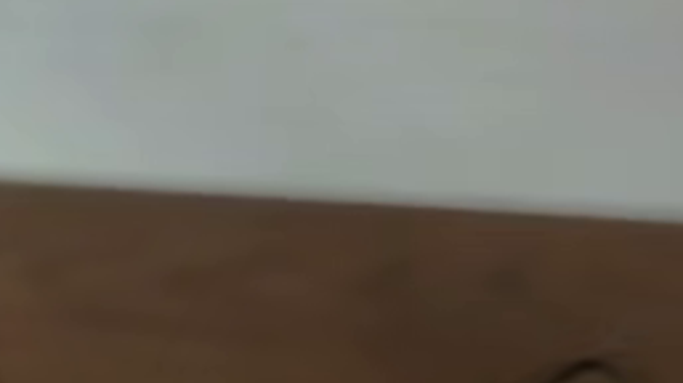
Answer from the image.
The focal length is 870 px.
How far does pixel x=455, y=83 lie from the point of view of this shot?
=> 62.4 centimeters
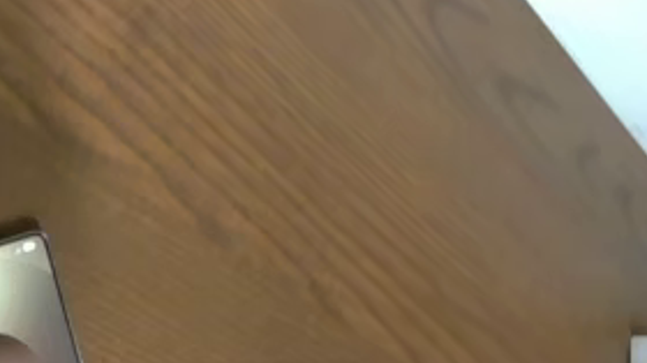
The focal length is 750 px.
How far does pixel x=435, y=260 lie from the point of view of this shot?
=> 49.4 centimeters
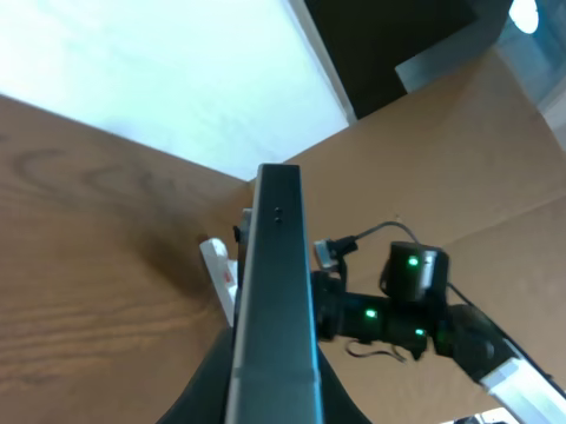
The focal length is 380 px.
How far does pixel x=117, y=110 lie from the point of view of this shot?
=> 60.0 centimeters
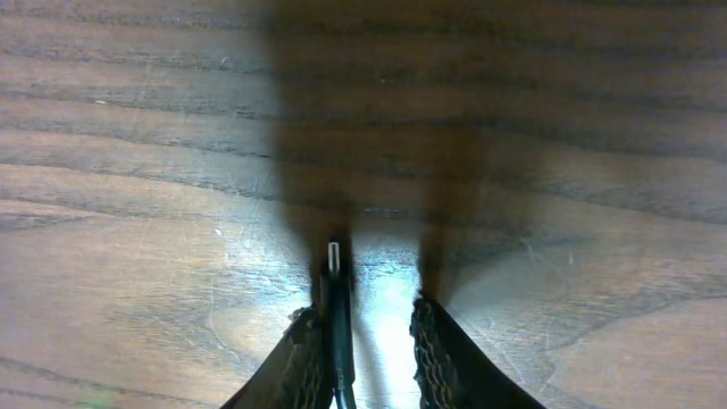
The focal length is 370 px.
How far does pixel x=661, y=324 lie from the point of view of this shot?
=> 8.6 centimeters
